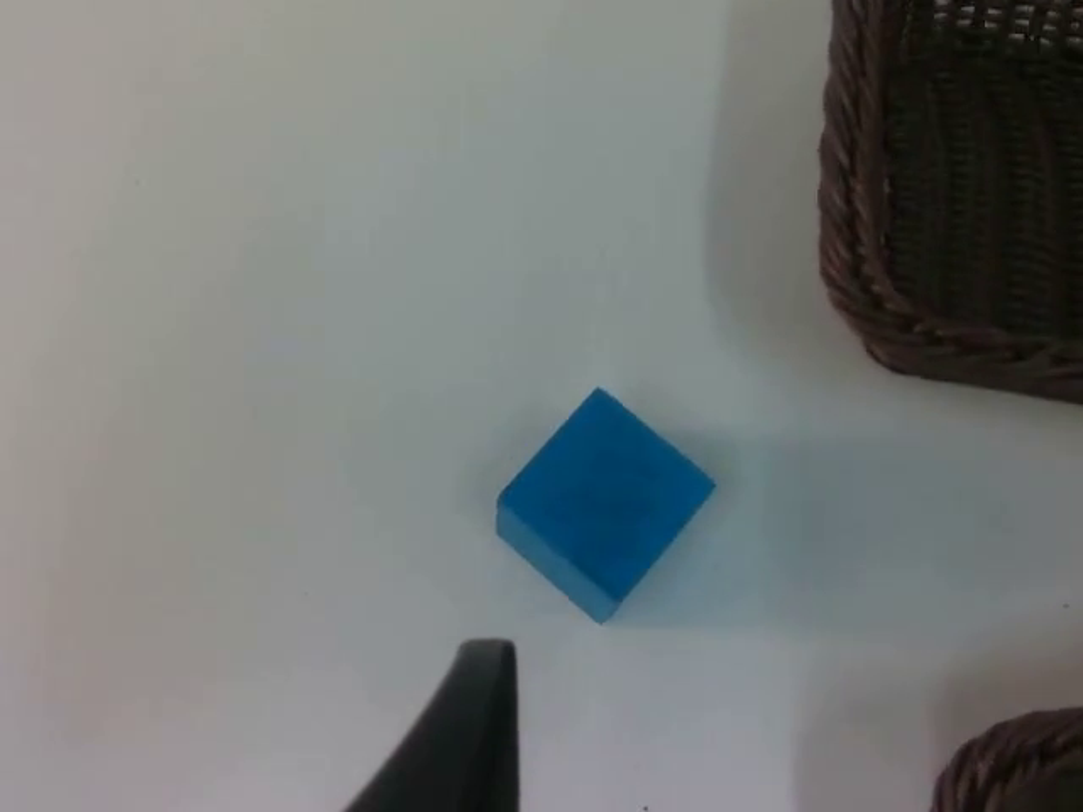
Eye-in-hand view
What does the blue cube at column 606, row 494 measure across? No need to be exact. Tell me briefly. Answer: Maybe 5 cm.
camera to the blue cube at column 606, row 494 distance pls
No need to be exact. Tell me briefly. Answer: Estimated at 32 cm.
